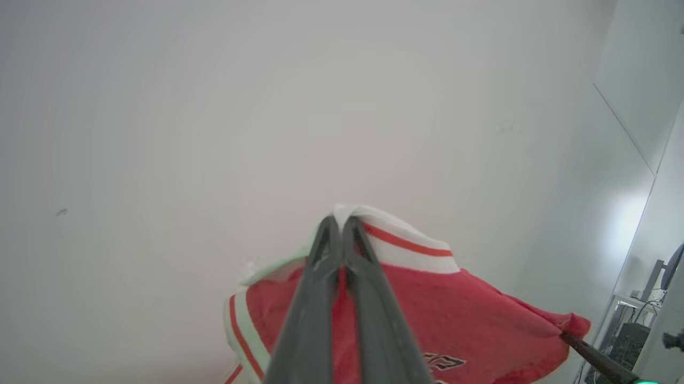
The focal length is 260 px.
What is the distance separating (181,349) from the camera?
11.95 inches

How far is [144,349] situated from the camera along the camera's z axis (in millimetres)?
289

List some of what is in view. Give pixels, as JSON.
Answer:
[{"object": "rack", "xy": [622, 326]}, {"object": "wall", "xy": [161, 107]}, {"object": "garment", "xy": [470, 314]}, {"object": "sleeve hem", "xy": [406, 246]}]
